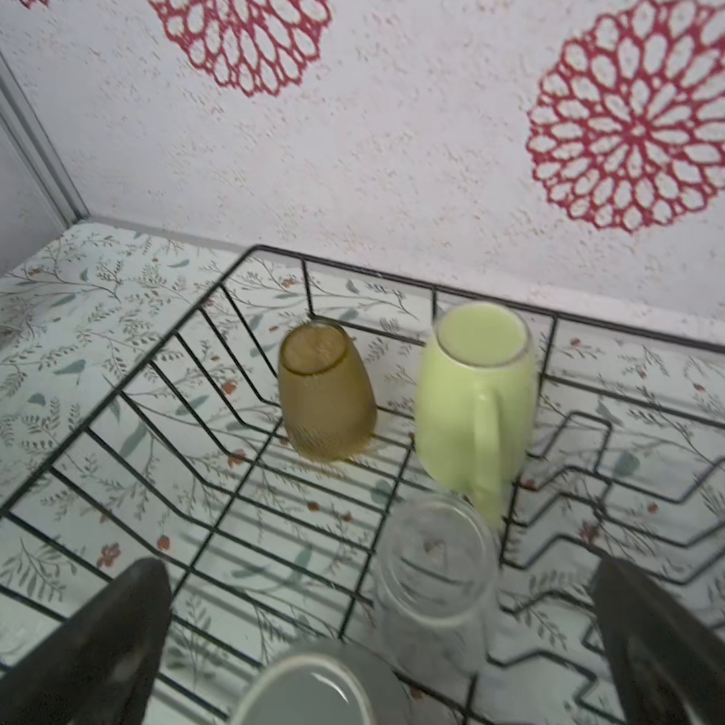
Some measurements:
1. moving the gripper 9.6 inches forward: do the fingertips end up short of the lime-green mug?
no
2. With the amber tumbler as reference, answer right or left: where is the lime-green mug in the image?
right
